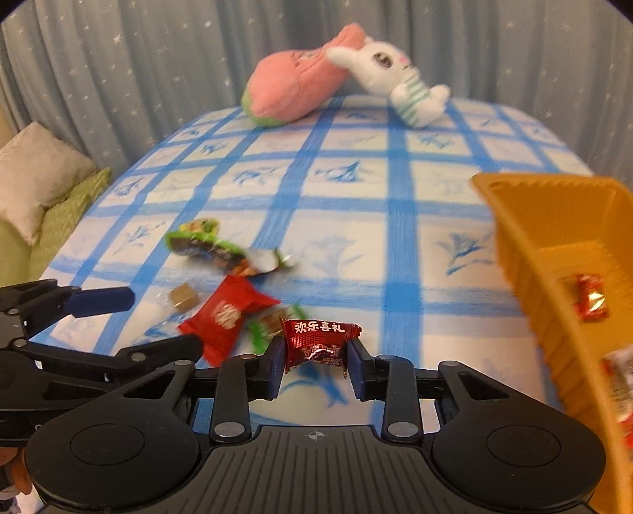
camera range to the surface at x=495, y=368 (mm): 158
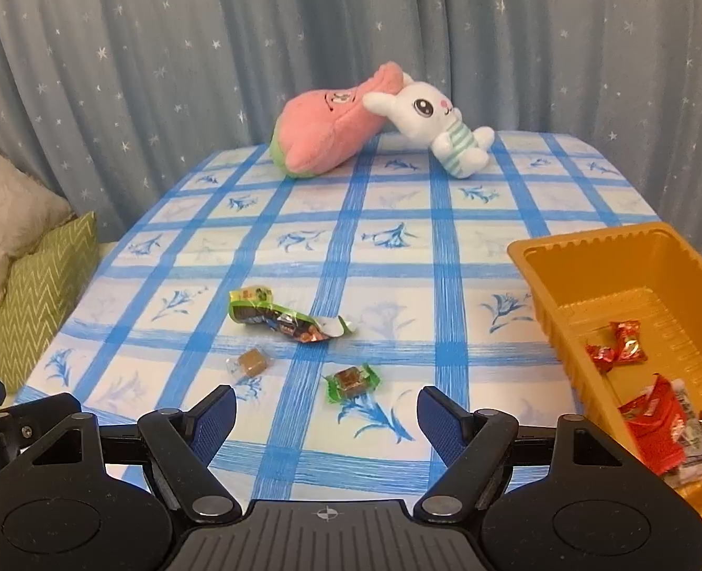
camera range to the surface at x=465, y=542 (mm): 47
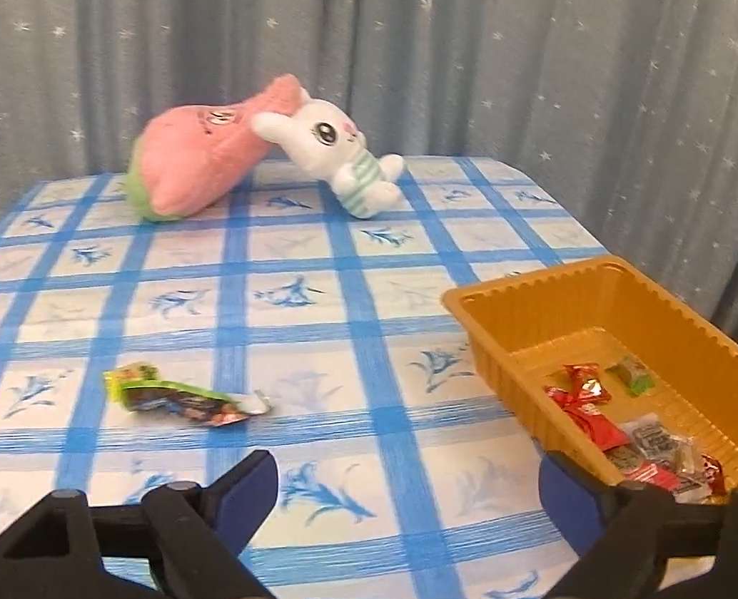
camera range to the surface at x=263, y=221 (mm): 641
